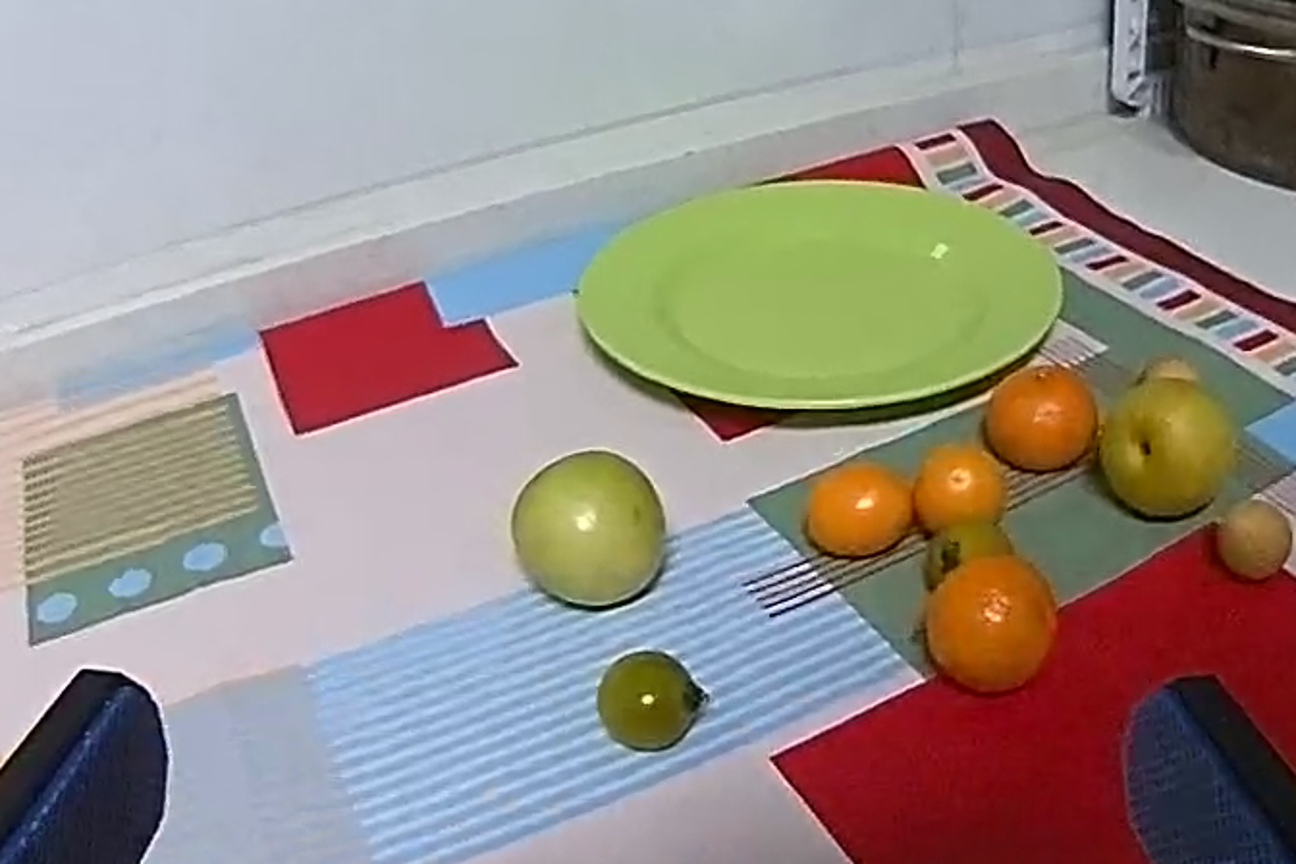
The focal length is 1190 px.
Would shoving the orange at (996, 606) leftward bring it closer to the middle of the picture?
yes
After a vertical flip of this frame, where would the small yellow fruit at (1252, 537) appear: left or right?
right
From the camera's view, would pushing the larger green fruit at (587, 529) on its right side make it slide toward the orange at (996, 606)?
no
